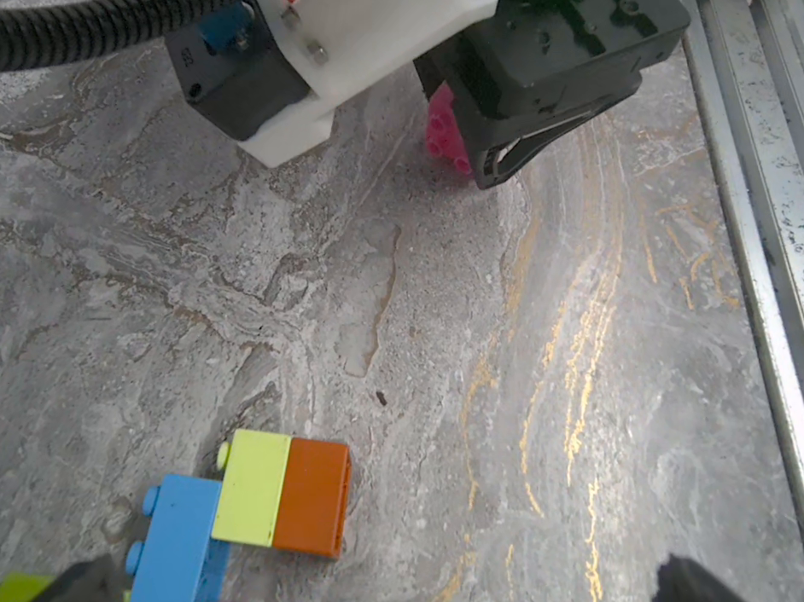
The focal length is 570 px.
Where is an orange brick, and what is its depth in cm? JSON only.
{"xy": [317, 466], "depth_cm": 18.3}
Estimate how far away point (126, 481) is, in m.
0.209
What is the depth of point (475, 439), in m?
0.219
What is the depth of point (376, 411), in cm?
22.3
